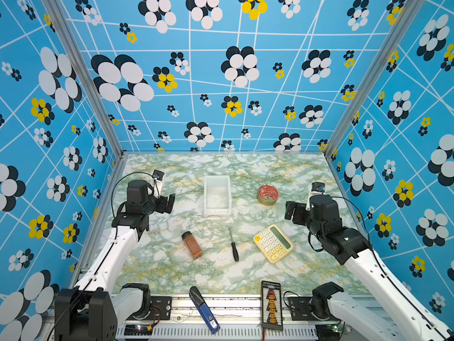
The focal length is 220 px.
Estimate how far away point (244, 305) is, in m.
0.78
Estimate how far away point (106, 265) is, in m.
0.47
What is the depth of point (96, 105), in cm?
100.2
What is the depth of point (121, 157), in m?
1.23
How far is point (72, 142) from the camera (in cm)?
86.9
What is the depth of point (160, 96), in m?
1.00
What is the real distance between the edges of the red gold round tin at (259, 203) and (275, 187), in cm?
11.0
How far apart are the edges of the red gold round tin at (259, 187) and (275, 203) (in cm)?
10.0
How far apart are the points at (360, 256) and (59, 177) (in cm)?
95.3
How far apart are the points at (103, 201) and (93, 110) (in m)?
0.44
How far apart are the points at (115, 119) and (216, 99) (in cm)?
51.9
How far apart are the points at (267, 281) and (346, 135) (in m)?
0.81
